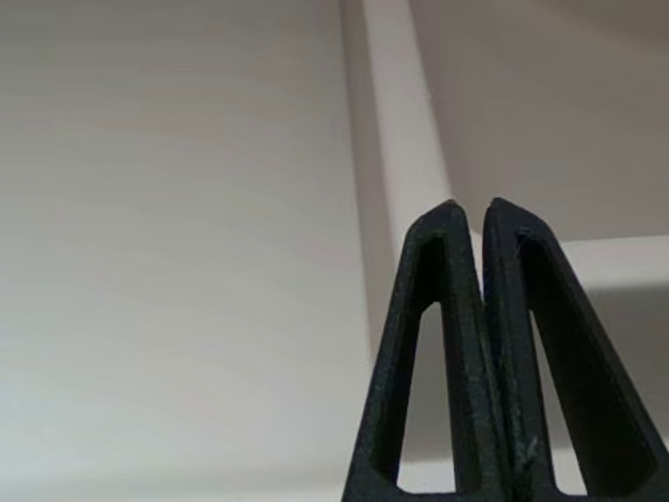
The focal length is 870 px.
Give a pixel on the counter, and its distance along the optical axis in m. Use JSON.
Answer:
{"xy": [51, 216], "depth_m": 0.299}

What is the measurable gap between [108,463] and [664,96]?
0.356m

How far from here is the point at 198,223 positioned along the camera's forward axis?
0.962 ft

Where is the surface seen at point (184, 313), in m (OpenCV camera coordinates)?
(-0.044, 0.019, 0.261)

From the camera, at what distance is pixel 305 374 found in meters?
0.240

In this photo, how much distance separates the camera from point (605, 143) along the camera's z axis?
402 millimetres

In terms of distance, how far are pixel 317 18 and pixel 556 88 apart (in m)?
0.124

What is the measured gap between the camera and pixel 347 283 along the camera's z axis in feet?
0.876

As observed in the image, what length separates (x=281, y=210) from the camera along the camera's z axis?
296mm

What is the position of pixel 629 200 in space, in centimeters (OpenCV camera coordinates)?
(12.8, -2.2, 36.7)

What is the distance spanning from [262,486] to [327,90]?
18.9 centimetres

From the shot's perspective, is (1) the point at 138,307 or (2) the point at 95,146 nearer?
(1) the point at 138,307

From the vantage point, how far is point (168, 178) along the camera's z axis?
12.29 inches

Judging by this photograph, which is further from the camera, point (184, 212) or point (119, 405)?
point (184, 212)

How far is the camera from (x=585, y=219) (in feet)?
1.136

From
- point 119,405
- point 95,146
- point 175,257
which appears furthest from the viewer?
point 95,146

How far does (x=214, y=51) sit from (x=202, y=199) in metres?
0.105

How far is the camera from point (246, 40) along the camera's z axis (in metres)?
0.387
